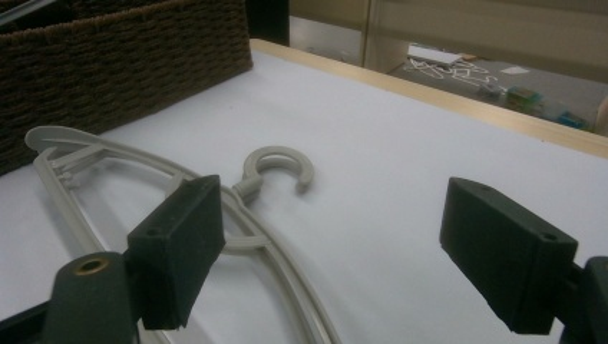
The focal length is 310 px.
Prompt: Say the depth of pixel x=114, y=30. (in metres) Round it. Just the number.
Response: 0.34

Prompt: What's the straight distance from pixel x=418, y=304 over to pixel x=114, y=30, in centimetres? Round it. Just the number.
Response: 40

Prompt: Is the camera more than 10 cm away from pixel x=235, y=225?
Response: Yes

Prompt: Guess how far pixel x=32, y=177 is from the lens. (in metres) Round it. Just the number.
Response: 0.32

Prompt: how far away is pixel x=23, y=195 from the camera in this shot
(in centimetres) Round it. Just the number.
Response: 30

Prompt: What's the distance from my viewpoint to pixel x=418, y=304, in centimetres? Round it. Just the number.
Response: 21

